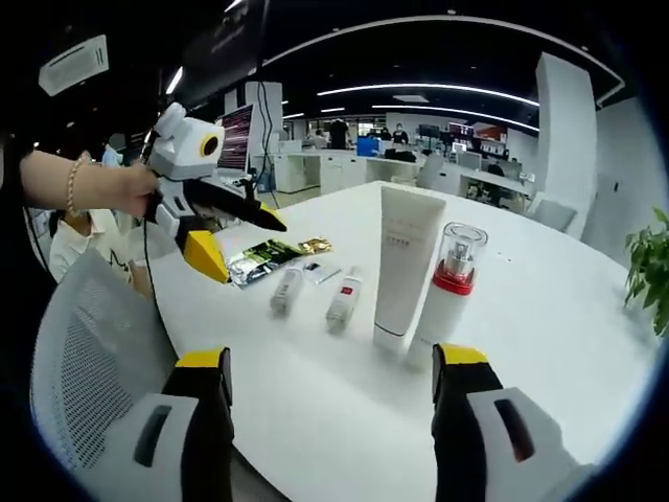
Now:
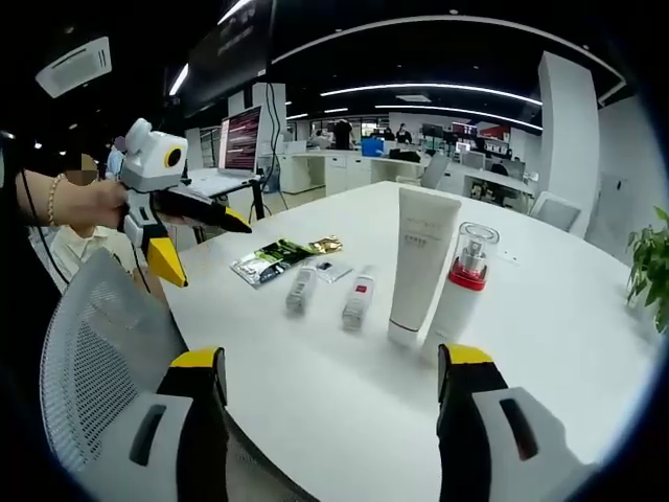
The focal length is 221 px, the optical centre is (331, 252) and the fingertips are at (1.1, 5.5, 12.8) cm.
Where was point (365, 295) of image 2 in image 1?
[350, 297]
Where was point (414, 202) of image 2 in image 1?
[396, 202]
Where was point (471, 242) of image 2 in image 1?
[457, 243]
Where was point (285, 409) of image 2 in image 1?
[268, 412]
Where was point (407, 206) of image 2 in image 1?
[389, 206]
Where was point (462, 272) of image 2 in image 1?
[447, 275]
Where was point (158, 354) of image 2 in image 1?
[143, 355]
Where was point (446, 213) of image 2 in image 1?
[430, 214]
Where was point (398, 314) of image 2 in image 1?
[383, 317]
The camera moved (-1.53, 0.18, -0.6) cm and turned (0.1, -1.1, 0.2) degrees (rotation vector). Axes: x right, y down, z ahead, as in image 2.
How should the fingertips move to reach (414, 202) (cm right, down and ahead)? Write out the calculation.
Match in image 1: (396, 202)
Lens distortion: too large to triangulate
Depth ≈ 19.2 cm
Right of the camera ≈ 7.7 cm
Down from the camera ≈ -4.6 cm
Offset = (right, down, depth) - fingertips = (7.7, -4.6, 19.2) - (1.1, 5.5, 12.8) = (6.6, -10.1, 6.4) cm
Between the fingers? no
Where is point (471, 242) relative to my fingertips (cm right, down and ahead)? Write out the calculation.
Match in image 1: (457, 243)
Lens distortion: too large to triangulate
Depth ≈ 16.1 cm
Right of the camera ≈ 12.0 cm
Down from the camera ≈ -0.9 cm
Offset = (right, down, depth) - fingertips = (12.0, -0.9, 16.1) - (1.1, 5.5, 12.8) = (10.9, -6.4, 3.3) cm
Between the fingers? no
